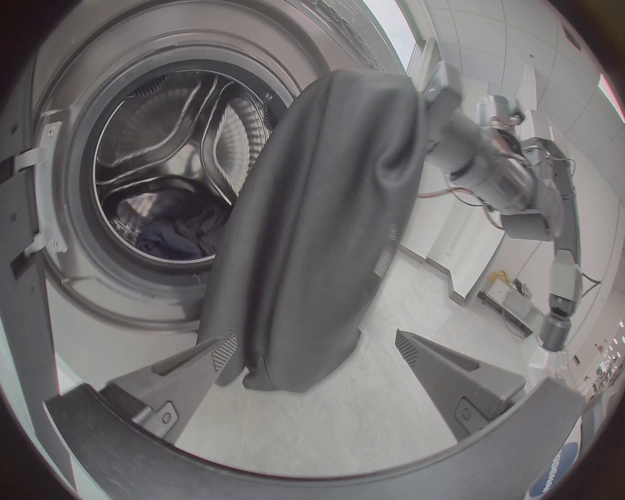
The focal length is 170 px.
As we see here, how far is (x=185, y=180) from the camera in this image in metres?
0.348

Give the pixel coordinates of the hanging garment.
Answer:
[312, 228]

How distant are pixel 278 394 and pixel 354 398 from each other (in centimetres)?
24.0

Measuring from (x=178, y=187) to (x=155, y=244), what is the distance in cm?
16.9

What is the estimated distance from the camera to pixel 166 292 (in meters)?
0.200

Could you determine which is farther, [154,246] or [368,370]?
[368,370]

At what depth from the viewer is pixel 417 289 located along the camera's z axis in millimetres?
1355

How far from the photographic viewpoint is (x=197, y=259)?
27.7cm

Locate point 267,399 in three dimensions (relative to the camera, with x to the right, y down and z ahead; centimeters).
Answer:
(-11.8, 40.8, 35.7)

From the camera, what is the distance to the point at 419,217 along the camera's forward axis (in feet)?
6.775

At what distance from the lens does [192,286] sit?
239mm

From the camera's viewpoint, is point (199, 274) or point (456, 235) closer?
point (199, 274)

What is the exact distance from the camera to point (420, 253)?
2.209m

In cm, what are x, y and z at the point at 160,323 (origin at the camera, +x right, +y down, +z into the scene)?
(-23.8, 11.8, 20.0)

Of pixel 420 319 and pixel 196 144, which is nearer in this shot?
pixel 196 144

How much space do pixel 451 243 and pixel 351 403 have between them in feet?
8.160

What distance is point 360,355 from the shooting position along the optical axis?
59.0cm

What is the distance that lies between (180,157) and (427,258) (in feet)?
9.338
